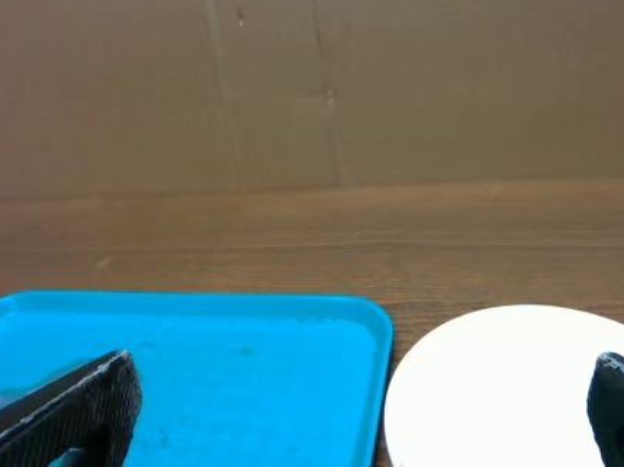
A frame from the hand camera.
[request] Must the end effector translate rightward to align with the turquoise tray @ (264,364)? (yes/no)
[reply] No.
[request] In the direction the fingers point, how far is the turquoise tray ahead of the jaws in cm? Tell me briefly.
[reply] It's 20.0 cm.
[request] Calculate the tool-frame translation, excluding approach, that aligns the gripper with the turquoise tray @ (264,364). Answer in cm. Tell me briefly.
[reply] You'd move 7.4 cm left and 18.7 cm down.
